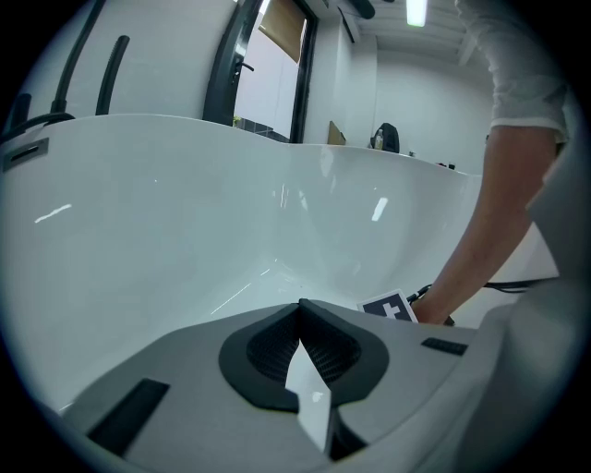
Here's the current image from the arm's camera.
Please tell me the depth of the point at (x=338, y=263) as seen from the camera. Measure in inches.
~16.2 inches
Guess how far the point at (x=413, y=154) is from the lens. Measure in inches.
~48.6 inches
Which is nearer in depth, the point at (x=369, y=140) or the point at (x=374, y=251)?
the point at (x=374, y=251)
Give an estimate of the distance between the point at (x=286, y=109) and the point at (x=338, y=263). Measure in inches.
~50.9 inches
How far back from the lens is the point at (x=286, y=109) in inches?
~37.1 inches
